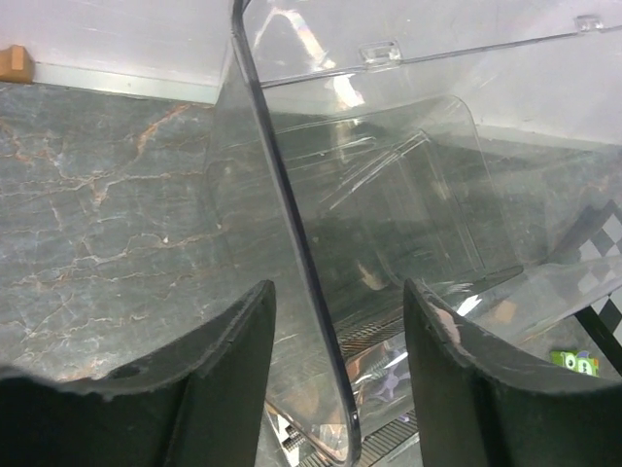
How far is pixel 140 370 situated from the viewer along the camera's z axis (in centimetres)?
7.6

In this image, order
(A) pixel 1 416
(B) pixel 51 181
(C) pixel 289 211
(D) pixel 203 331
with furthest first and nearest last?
(B) pixel 51 181 > (C) pixel 289 211 > (D) pixel 203 331 > (A) pixel 1 416

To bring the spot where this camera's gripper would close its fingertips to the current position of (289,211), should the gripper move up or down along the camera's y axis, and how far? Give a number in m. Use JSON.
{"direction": "up", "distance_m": 0.026}

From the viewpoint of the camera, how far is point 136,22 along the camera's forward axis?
0.39 metres

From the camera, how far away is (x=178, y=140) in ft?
1.49

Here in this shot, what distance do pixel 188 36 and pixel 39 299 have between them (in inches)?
10.91

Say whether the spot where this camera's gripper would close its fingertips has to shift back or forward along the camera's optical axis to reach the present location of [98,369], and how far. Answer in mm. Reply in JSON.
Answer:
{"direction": "forward", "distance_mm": 245}

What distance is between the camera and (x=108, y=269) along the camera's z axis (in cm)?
41.2

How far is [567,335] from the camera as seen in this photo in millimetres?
560

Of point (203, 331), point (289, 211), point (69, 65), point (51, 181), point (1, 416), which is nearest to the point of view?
point (1, 416)

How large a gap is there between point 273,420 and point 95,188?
11.36 inches

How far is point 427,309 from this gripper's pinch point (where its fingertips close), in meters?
0.05

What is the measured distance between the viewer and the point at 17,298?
387 millimetres

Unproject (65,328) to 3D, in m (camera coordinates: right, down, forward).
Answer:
(-0.220, 0.086, 0.393)

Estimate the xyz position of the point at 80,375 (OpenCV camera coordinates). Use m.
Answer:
(-0.206, 0.127, 0.389)

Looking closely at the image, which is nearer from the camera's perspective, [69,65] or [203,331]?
[203,331]

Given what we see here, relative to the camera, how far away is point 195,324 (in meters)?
0.42

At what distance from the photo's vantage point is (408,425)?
1.522 ft

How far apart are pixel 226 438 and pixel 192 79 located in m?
0.46

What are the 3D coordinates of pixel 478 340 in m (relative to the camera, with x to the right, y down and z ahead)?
(0.036, 0.023, 0.087)

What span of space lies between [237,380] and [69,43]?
443mm

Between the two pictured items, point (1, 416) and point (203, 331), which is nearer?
point (1, 416)

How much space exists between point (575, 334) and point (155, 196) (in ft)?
1.89

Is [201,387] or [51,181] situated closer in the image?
[201,387]

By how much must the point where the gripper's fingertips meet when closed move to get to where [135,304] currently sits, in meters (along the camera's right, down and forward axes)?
(-0.176, 0.048, 0.264)

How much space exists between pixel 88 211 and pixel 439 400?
41.1cm

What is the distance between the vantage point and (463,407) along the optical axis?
70mm
